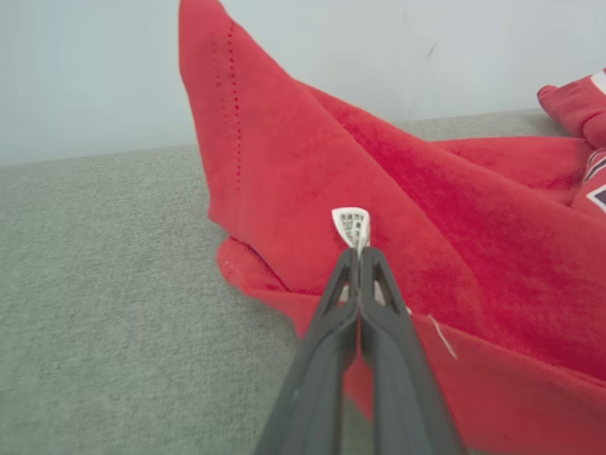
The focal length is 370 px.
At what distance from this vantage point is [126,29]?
0.35 metres

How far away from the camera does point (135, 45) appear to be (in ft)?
1.19

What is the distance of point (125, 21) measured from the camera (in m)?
0.35

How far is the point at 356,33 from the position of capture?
370mm

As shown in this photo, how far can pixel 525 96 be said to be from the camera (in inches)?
16.53

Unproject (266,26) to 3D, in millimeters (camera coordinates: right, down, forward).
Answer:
(-33, -191, 361)

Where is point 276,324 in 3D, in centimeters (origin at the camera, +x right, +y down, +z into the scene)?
(-0.9, 3.6, 13.6)

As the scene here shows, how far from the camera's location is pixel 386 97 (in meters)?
0.41

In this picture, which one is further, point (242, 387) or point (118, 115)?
point (118, 115)

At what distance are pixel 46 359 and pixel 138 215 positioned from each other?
0.08 metres

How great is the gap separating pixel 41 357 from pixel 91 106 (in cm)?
32.7

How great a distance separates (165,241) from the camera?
176 millimetres

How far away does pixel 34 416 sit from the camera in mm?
119

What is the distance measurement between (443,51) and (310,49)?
0.14m

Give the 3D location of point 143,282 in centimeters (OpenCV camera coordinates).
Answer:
(-6.5, 2.3, 15.8)

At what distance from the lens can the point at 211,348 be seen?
0.13 meters

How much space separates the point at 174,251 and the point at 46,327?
54 millimetres

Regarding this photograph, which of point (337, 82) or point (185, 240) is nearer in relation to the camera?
point (185, 240)

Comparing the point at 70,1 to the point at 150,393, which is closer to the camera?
the point at 150,393

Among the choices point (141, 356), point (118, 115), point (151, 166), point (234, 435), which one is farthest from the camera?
point (118, 115)

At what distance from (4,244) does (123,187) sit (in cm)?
6.0

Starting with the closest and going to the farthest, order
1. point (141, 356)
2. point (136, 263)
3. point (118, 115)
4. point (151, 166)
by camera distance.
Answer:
point (141, 356), point (136, 263), point (151, 166), point (118, 115)

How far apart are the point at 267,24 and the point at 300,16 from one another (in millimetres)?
32
